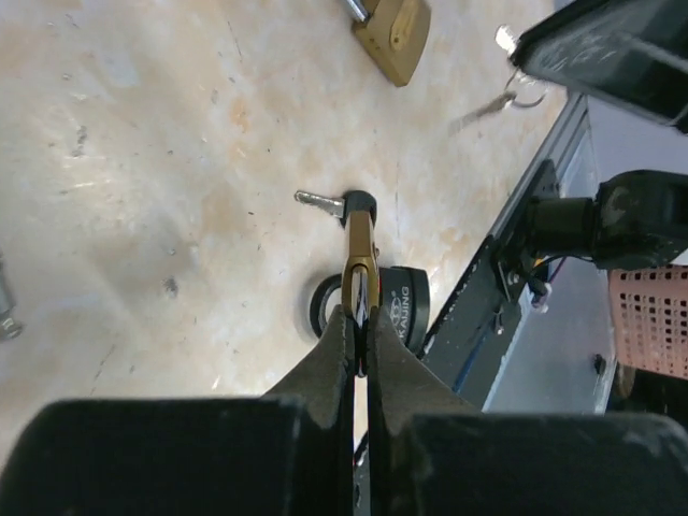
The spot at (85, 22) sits 16.7 centimetres from the camera.
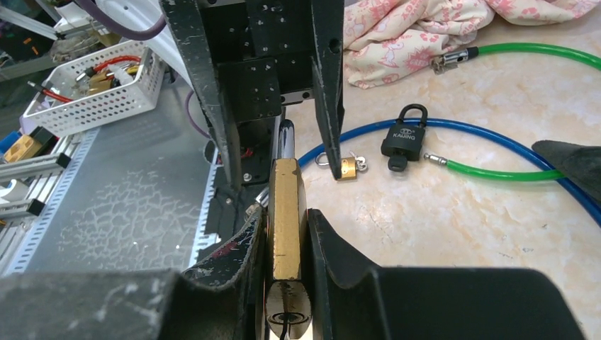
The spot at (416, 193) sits 42.6 centimetres from the camera.
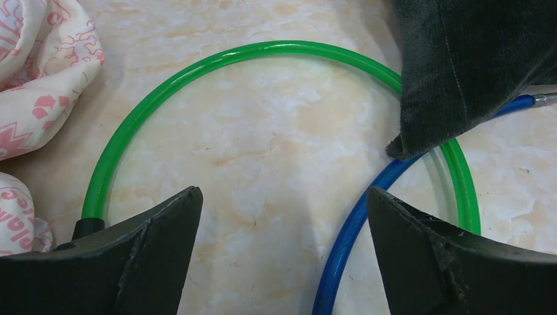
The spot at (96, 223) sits 19.7 centimetres from the camera.
